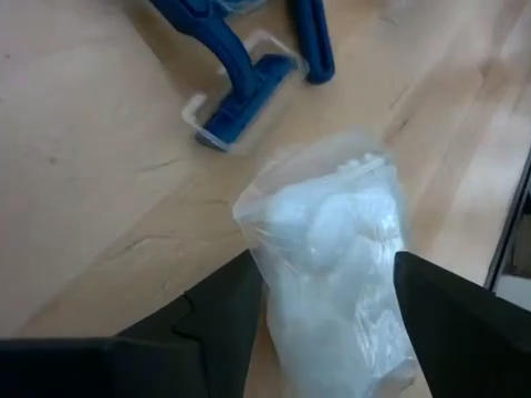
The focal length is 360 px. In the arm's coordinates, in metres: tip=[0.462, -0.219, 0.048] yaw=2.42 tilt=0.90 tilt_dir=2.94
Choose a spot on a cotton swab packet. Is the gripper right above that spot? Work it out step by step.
Cotton swab packet: at (337, 271)
Where the gripper would land: (324, 264)
Error right in the picture ≈ 0.006 m
Error up in the picture ≈ -0.003 m
Picture right, in the arm's axes = (cos(yaw), sin(yaw)) = (cos(2.42), sin(2.42)) = (-0.751, 0.661)
Picture up, in the arm's axes = (-sin(yaw), cos(yaw)) = (-0.661, -0.751)
Move = error right × picture right + error up × picture up = 0.006 × (-0.751, 0.661) + (-0.003) × (-0.661, -0.751) = (-0.003, 0.006) m
New position = tip + move = (0.462, -0.219) + (-0.003, 0.006) = (0.459, -0.213) m
Length of the move = √((-0.003)² + 0.006²) = 0.007 m
Lined up (within 0.02 m)? 0.007 < 0.02, so yes
